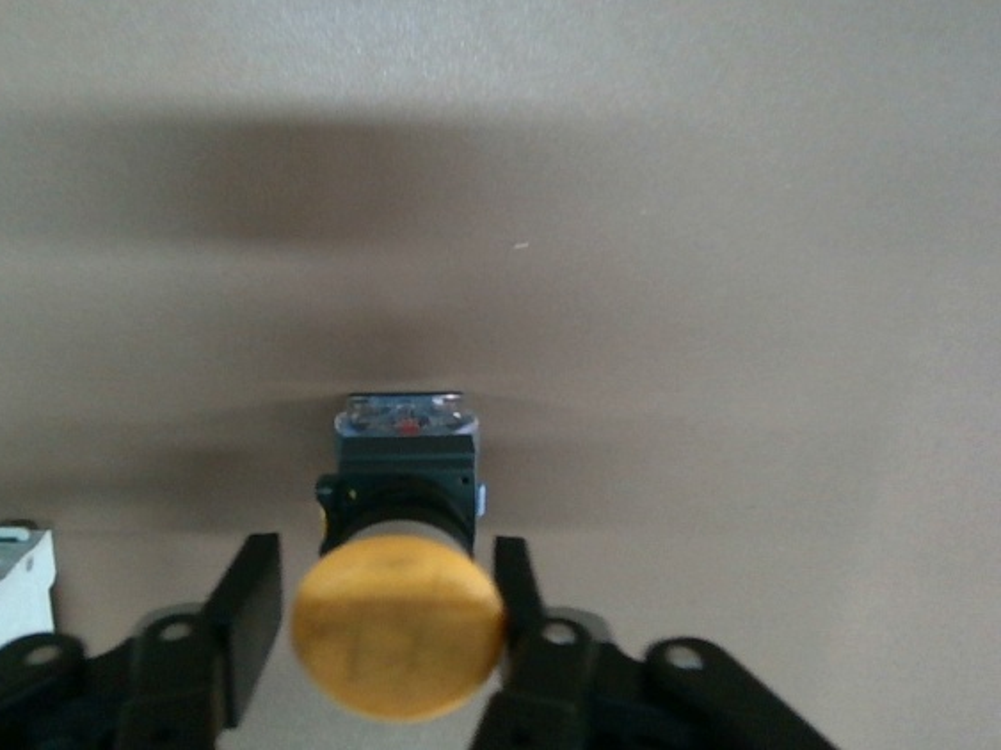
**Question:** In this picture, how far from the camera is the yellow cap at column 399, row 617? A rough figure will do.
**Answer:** 12 centimeters

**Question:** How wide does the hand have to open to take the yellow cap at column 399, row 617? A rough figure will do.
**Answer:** 4 centimeters

